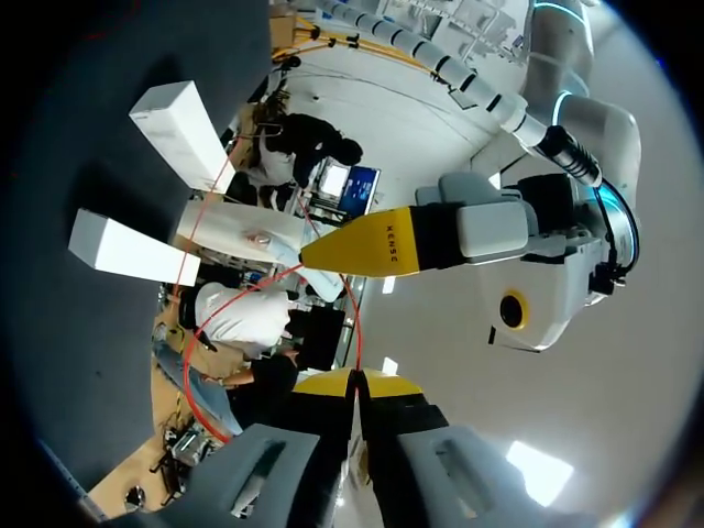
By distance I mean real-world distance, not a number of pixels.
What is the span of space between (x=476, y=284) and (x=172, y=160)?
2453 mm

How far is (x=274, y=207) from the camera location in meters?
3.206

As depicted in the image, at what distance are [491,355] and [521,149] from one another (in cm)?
204.2

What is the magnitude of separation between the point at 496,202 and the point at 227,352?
12.740 ft

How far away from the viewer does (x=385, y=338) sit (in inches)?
166.30

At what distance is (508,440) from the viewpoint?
1052 millimetres

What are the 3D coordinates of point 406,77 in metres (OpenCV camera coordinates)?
(0.493, -1.936, 1.718)

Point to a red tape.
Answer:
[187,374]

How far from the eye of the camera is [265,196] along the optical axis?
9.328 ft

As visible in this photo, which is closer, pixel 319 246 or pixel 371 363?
pixel 319 246

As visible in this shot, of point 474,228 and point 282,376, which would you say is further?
point 282,376

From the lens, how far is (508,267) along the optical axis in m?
0.128

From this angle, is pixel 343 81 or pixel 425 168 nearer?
pixel 343 81

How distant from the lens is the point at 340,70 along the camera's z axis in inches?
69.23

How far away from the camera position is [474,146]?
249.1cm

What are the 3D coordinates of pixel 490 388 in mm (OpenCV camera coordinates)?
(1087, 986, 1494)

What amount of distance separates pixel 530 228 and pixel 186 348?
2.546 meters

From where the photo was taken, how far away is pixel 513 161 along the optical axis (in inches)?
72.41
